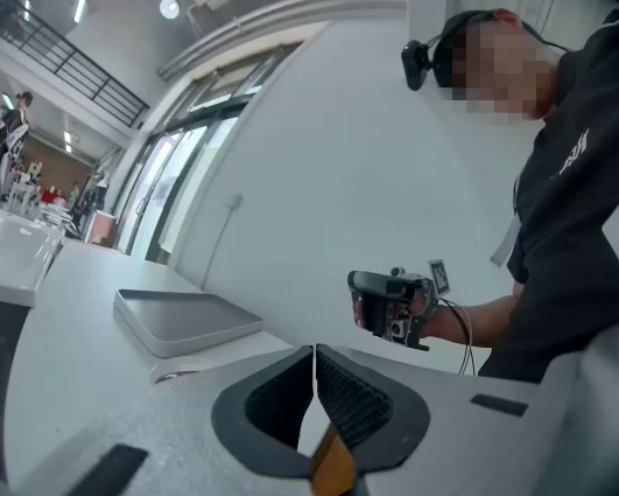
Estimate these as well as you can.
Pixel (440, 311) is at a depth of 0.249 meters.
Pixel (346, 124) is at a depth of 0.908 meters.
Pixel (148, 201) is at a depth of 1.943 meters.
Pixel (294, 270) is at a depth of 0.765 meters.
